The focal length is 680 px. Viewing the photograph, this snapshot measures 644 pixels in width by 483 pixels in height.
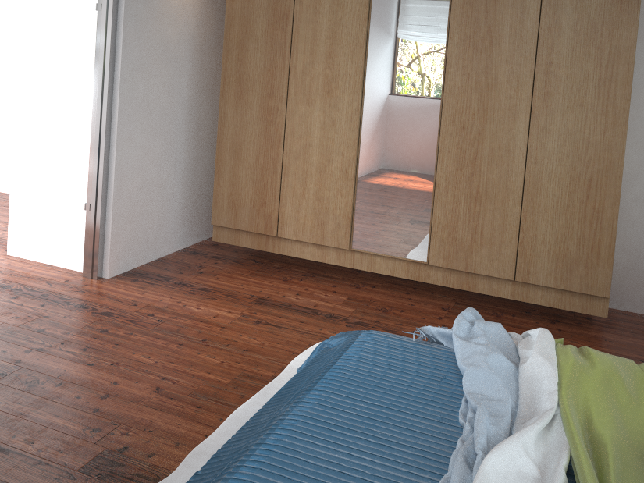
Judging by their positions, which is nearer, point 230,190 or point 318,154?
point 318,154

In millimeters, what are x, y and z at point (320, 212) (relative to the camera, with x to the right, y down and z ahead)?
(-9, -162, 3847)

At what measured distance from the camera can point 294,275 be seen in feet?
13.3

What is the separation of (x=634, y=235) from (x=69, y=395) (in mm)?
2959

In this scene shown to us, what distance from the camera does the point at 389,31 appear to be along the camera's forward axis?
3.49 meters

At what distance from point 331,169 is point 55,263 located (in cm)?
162

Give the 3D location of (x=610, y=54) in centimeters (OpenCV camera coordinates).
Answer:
(136, -87, 312)

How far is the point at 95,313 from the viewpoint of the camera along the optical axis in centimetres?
329

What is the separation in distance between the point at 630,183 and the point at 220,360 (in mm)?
2409

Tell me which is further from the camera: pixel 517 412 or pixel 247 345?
pixel 247 345

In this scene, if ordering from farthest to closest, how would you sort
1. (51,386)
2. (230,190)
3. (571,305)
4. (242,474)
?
(230,190), (571,305), (51,386), (242,474)

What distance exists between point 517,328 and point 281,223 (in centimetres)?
137

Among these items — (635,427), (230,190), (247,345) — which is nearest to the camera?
(635,427)

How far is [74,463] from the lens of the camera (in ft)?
7.18

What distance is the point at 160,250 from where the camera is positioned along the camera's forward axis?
164 inches

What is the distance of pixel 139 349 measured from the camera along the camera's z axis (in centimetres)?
296

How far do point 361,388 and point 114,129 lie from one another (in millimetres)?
2122

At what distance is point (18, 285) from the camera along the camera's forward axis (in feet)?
11.6

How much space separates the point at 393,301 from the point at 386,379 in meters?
1.60

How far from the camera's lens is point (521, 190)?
135 inches

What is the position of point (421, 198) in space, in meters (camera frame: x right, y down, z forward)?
(0.52, -0.23, 3.63)

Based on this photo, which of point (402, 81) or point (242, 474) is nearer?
point (242, 474)

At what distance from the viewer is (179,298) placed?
3.56 metres
